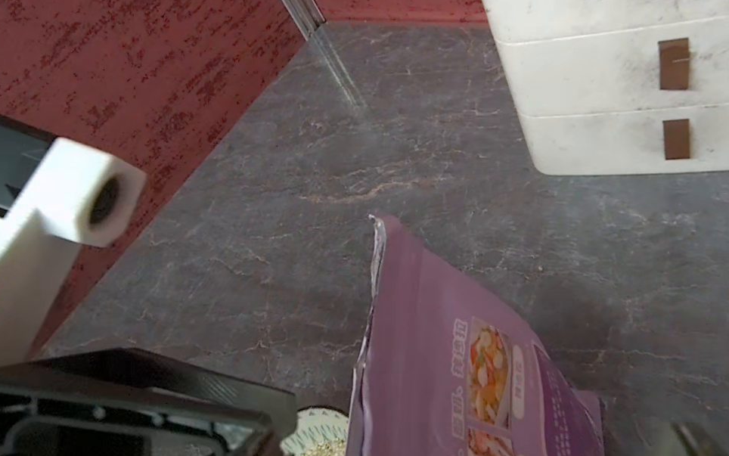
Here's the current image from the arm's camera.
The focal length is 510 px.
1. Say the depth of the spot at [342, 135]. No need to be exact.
66 cm
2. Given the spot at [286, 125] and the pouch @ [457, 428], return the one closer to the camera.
the pouch @ [457, 428]
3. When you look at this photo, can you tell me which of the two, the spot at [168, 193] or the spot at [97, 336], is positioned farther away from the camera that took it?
the spot at [168, 193]
